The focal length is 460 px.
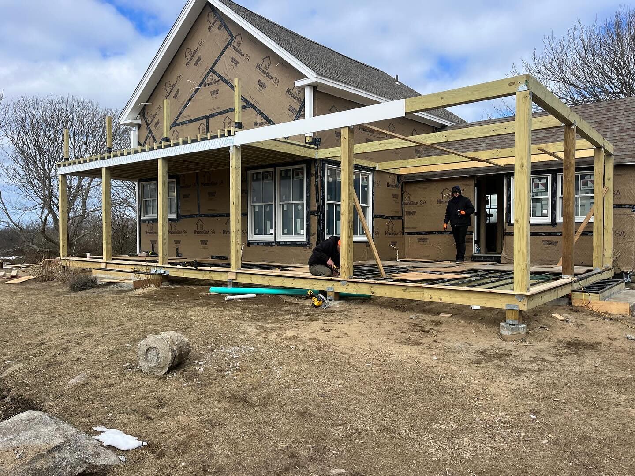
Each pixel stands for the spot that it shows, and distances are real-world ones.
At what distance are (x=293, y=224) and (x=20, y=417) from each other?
8040mm

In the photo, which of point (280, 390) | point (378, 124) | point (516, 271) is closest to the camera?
point (280, 390)

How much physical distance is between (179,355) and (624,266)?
9817 mm

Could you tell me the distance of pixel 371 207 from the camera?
11.9 meters

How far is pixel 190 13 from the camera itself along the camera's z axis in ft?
42.1

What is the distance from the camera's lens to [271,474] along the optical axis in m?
2.94

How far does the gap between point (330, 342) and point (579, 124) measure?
5177 mm

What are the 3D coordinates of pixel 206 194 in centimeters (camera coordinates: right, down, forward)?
(-311, -121, 1295)

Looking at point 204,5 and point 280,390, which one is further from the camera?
point 204,5

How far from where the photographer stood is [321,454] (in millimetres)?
3166

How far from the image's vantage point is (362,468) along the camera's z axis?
2.97m

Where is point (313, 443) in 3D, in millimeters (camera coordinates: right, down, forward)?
(-27, 1471, 3320)

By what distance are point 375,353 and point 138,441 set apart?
2.69 m

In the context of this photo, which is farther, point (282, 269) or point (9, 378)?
point (282, 269)

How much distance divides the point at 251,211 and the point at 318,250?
431 cm

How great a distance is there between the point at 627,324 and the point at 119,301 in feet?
27.9

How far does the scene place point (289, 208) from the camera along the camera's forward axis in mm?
11102

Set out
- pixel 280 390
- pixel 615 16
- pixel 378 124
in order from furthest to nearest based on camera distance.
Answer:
pixel 615 16 → pixel 378 124 → pixel 280 390

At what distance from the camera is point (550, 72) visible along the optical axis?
73.6ft

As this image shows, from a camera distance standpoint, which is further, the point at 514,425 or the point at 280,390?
the point at 280,390

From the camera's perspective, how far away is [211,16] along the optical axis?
1265 centimetres

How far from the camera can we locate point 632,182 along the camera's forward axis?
32.9 ft

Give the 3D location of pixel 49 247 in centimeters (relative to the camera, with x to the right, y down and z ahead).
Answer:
(-1239, 44, 2142)
